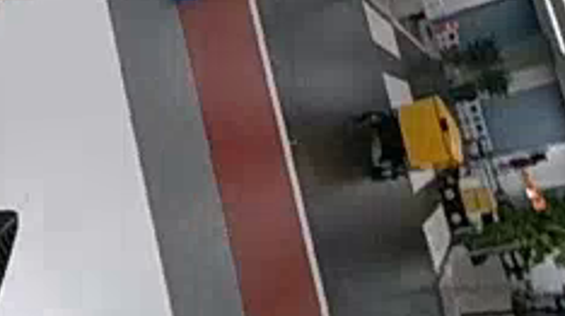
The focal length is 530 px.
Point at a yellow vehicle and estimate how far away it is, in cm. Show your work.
Location: (416, 131)
Opposite edges: (372, 144), (458, 129)
Size in the image = sqrt((458 - 372)^2 + (144 - 129)^2) = 87 px
Physical size: about 70.8 cm
Depth = focal length * physical size / size in the image = 530 * 70.8 / 87 = 431.3 cm
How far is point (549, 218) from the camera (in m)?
7.52
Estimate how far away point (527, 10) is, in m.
12.81
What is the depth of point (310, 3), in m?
4.33
